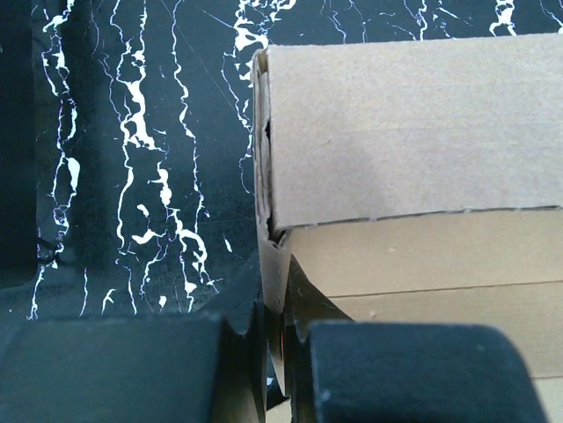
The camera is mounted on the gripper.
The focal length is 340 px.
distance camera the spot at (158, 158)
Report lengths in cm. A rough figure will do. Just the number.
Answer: 26
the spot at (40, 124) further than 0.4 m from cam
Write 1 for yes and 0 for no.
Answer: 0
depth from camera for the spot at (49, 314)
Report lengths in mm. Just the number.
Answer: 238
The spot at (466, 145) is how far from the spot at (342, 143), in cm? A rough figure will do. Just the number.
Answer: 3
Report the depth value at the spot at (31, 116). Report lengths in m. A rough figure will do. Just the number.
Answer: 0.24
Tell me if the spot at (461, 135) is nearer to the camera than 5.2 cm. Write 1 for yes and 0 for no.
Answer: 0
